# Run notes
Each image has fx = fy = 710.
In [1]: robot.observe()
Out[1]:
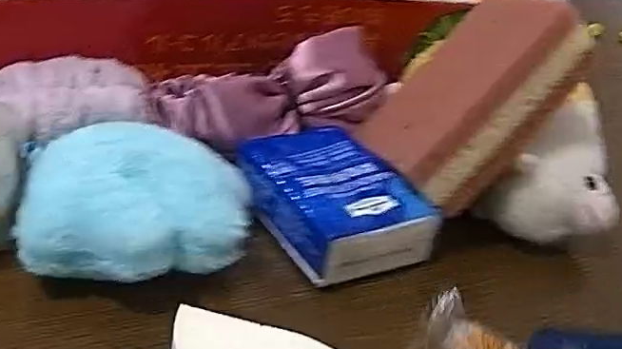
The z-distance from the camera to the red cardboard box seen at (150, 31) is 32 centimetres.
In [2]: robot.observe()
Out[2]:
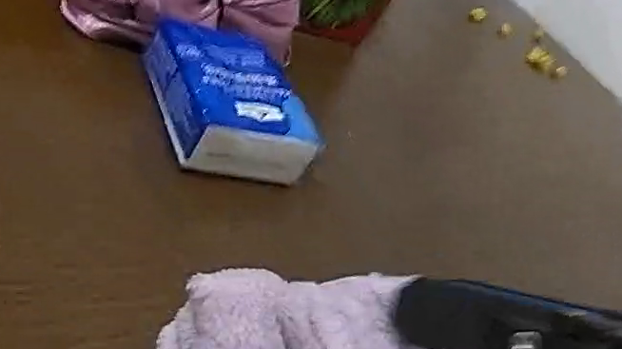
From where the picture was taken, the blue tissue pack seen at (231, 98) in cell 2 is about 27 centimetres away.
